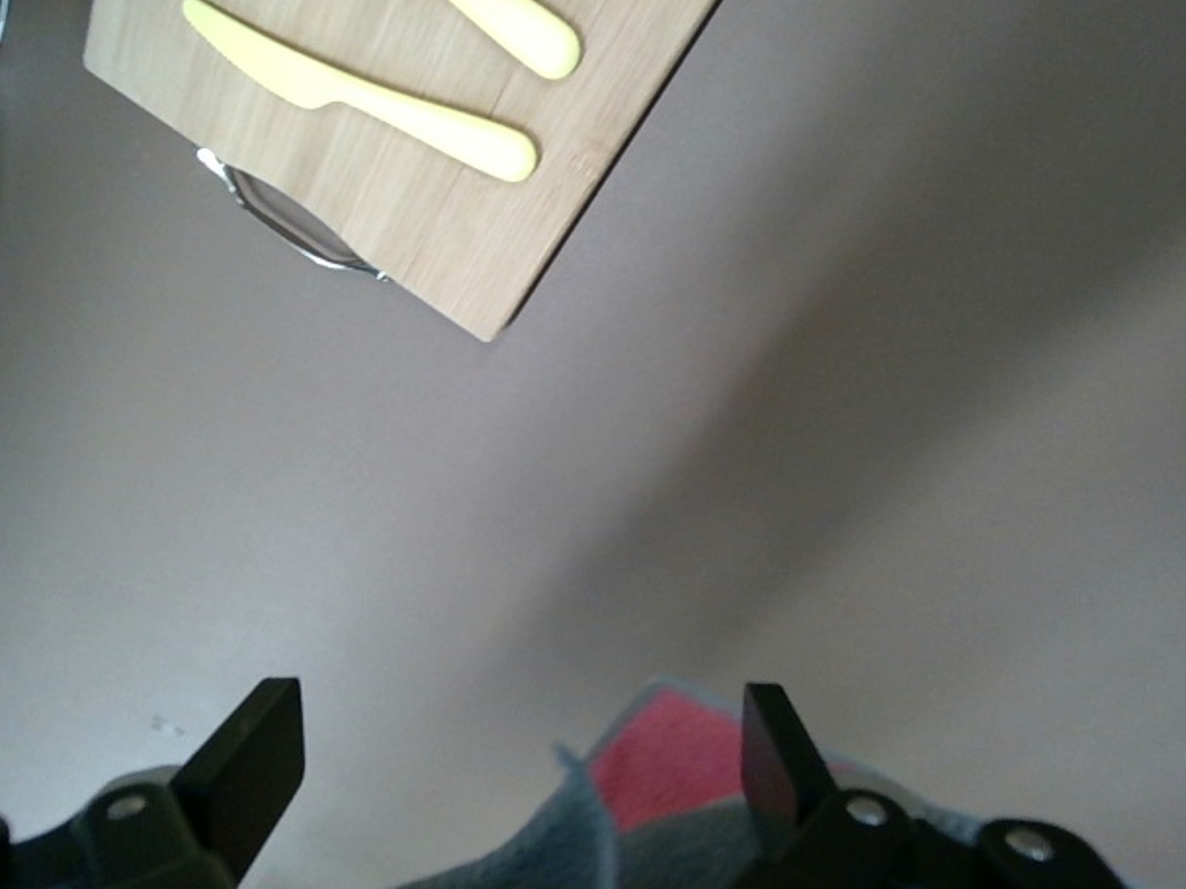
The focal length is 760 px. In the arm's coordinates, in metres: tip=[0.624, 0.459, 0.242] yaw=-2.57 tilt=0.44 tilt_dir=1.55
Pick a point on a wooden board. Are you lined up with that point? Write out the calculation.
Wooden board: pixel (464, 239)
Going straight down, the gripper lands at: (676, 324)
Gap right in the image ≈ -0.101 m
Gap up in the image ≈ 0.041 m
Image right, in the arm's axes = (cos(yaw), sin(yaw)) = (cos(-2.57), sin(-2.57)) = (-0.841, -0.541)
Image up, in the arm's axes = (-sin(yaw), cos(yaw)) = (0.541, -0.841)
Move = gap right * image right + gap up * image up = -0.101 * (-0.841, -0.541) + 0.041 * (0.541, -0.841) = (0.107, 0.020) m
Goal = tip + move = (0.624, 0.459) + (0.107, 0.020) = (0.731, 0.479) m
Distance to move = sqrt(0.107^2 + 0.020^2) = 0.109 m
Lined up (within 0.02 m)? 0.109 >= 0.02, so no
